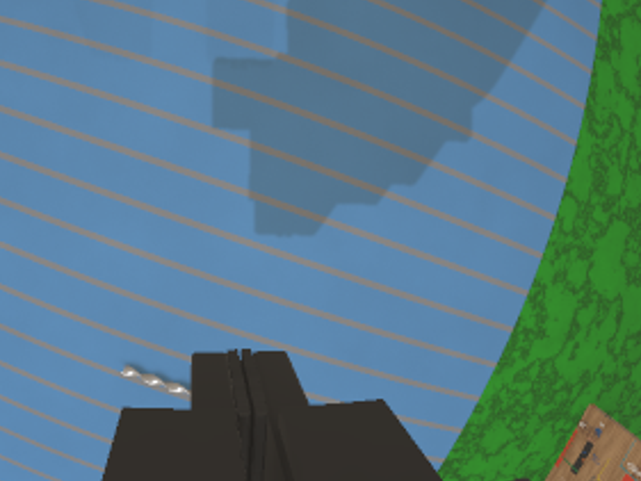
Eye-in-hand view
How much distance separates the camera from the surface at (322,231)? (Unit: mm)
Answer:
Maybe 193 mm.
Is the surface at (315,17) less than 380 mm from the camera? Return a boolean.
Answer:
true
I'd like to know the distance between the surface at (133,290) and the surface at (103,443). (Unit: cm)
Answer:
7.7 cm or so.
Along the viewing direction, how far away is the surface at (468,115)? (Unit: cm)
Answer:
Roughly 19.7 cm from the viewpoint.
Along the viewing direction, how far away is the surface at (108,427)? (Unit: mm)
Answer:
Close to 192 mm.
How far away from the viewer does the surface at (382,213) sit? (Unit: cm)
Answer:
It's roughly 19.6 cm from the lens.
